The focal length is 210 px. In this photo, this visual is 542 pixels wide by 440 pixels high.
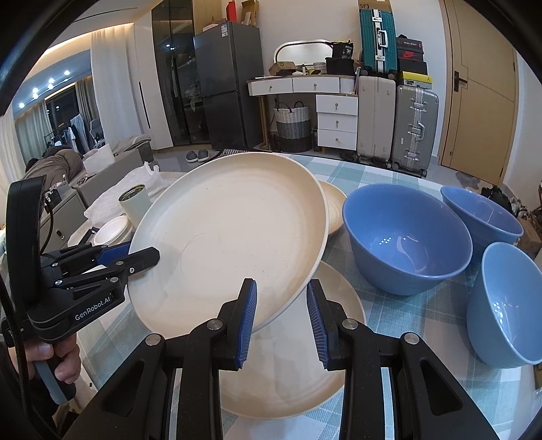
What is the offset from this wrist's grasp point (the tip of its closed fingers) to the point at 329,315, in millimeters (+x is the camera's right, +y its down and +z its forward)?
(20, -1, -46)

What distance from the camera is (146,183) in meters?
0.69

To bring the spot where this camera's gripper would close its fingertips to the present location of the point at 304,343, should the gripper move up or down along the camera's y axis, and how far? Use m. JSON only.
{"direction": "down", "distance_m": 0.082}

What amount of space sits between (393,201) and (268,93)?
6.429 ft

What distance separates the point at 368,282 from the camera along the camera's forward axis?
25.8 cm

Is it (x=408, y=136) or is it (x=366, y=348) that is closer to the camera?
(x=366, y=348)

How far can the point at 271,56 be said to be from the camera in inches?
68.69

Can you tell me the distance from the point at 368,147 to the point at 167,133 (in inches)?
110.62

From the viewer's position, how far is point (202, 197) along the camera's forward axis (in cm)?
21.9

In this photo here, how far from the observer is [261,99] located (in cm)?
191.1

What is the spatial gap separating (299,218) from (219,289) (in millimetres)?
91

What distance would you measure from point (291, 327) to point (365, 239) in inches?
6.21

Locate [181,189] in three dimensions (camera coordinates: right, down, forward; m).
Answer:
(-0.117, -0.051, 0.220)

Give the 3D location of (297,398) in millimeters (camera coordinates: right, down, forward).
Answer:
(16, 158, 153)

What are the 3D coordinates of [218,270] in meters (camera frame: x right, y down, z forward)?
(-0.054, 0.033, 0.174)

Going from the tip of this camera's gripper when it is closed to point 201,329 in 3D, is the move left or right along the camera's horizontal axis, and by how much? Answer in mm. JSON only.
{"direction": "left", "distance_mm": 32}

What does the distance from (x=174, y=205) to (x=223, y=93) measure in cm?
225.1

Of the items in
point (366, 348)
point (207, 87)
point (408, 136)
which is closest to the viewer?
point (366, 348)

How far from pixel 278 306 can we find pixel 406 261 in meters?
0.23

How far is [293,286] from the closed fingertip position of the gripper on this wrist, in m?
0.01

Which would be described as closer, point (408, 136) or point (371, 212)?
point (371, 212)

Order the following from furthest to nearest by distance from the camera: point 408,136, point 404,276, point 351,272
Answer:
point 408,136 → point 351,272 → point 404,276

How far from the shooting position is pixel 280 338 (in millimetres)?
207

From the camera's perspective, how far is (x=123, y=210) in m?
0.60

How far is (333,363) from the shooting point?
63 mm

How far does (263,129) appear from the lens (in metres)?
2.19

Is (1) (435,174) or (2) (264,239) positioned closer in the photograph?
(2) (264,239)
